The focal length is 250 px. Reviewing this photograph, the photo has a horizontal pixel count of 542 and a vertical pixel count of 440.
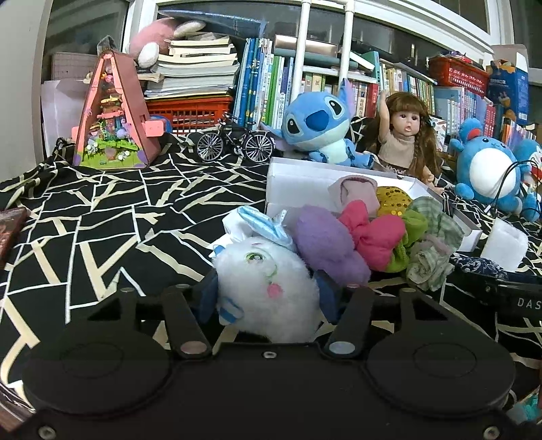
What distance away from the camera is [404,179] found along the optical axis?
467 mm

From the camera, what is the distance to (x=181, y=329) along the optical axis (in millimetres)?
65

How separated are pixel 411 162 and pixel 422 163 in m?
0.030

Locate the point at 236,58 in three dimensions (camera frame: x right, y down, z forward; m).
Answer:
(-0.074, -0.352, 0.494)

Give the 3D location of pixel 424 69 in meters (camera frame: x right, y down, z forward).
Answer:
(0.590, -0.549, 0.707)

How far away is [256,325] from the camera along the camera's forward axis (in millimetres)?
127

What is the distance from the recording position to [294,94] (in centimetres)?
55.4

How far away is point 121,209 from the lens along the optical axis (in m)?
0.288

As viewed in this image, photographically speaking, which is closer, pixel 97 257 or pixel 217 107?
pixel 97 257

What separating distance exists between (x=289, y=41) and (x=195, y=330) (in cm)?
66.3

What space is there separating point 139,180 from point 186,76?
0.283 m

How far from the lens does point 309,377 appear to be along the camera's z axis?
0.156ft

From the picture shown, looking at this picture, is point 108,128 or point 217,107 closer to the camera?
point 108,128

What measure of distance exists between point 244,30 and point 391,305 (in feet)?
2.028

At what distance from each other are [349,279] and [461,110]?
30.70 inches

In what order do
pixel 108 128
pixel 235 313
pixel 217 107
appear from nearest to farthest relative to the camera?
pixel 235 313 → pixel 108 128 → pixel 217 107

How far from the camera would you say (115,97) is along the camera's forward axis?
0.400 metres

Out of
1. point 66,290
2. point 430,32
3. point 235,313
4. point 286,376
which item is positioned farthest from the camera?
point 430,32

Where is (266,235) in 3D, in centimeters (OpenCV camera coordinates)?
(-0.2, 1.4, 16.3)

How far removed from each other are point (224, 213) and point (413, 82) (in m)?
0.695

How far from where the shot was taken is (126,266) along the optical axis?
19.3 centimetres

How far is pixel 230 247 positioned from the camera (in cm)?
14.6

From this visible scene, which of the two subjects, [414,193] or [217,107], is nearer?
[414,193]
